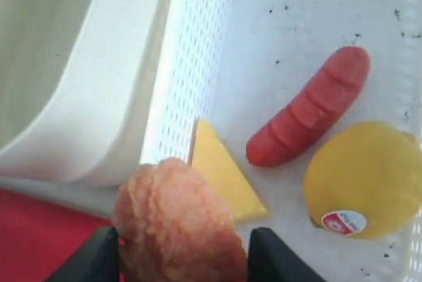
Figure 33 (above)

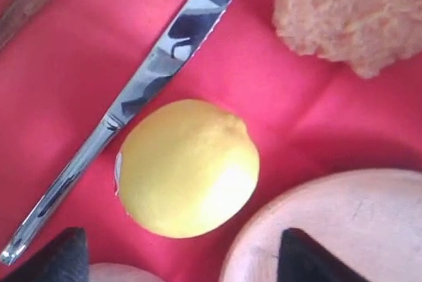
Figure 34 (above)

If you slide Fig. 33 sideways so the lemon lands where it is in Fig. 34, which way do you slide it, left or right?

Left.

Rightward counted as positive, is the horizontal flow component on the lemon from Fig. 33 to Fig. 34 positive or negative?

Negative.

